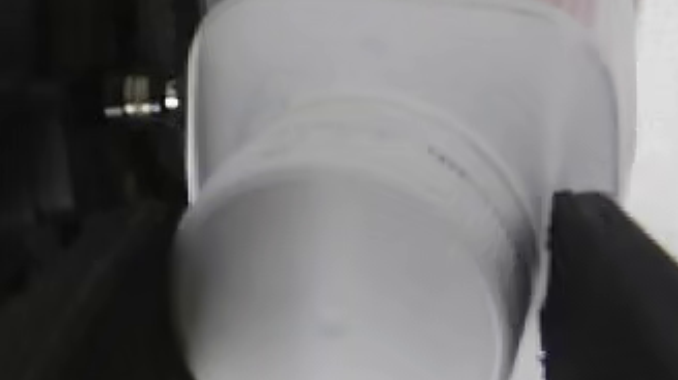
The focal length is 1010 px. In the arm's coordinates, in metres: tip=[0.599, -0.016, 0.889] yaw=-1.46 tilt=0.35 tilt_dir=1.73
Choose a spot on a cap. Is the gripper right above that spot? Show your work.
Cap: pixel (350, 314)
Spot straight below the gripper: (363, 271)
Offset right in the picture ≈ 0.004 m
Offset up in the picture ≈ 0.008 m, ignoring height (the point only appears below the landing spot because of the viewpoint)
Picture right, in the arm's axes = (cos(yaw), sin(yaw)) = (cos(-1.46), sin(-1.46)) = (0.111, -0.994)
Picture up, in the arm's axes = (-sin(yaw), cos(yaw)) = (0.994, 0.111)
Move = offset right × picture right + offset up × picture up = 0.004 × (0.111, -0.994) + 0.008 × (0.994, 0.111) = (0.008, -0.003) m
New position = tip + move = (0.599, -0.016) + (0.008, -0.003) = (0.607, -0.019) m
Distance to move = √(0.008² + (-0.003)²) = 0.009 m
Lined up (within 0.02 m)? 0.009 < 0.02, so yes
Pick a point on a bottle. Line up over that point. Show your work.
Bottle: pixel (430, 44)
Spot straight below the gripper: (363, 271)
Offset right in the picture ≈ 0.004 m
Offset up in the picture ≈ 0.026 m
Picture right, in the arm's axes = (cos(yaw), sin(yaw)) = (cos(-1.46), sin(-1.46)) = (0.111, -0.994)
Picture up, in the arm's axes = (-sin(yaw), cos(yaw)) = (0.994, 0.111)
Move = offset right × picture right + offset up × picture up = 0.004 × (0.111, -0.994) + 0.026 × (0.994, 0.111) = (0.026, -0.001) m
New position = tip + move = (0.599, -0.016) + (0.026, -0.001) = (0.625, -0.017) m
Distance to move = √(0.026² + (-0.001)²) = 0.026 m
Already lined up (within 0.02 m)? 0.026 ≥ 0.02, so no
